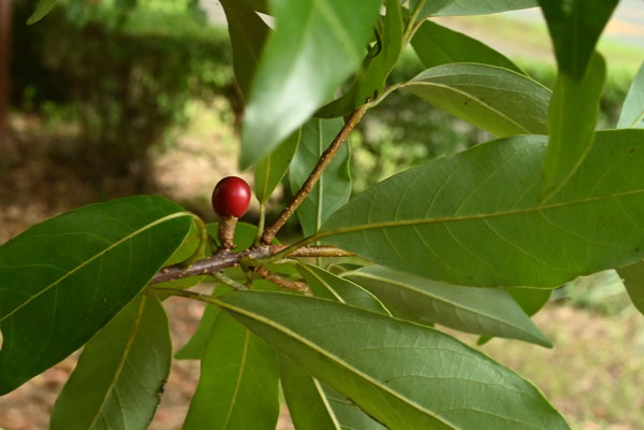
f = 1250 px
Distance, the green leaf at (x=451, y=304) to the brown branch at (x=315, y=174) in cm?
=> 6.5 cm
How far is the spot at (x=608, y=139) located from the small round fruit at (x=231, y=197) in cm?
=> 10.9 cm
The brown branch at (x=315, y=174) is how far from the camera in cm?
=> 35.1 cm
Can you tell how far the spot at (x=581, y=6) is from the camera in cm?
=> 24.6 cm
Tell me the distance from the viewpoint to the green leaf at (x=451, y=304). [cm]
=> 38.2 cm
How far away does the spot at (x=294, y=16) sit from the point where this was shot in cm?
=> 22.5 cm
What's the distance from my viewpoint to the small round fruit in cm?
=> 36.1 cm
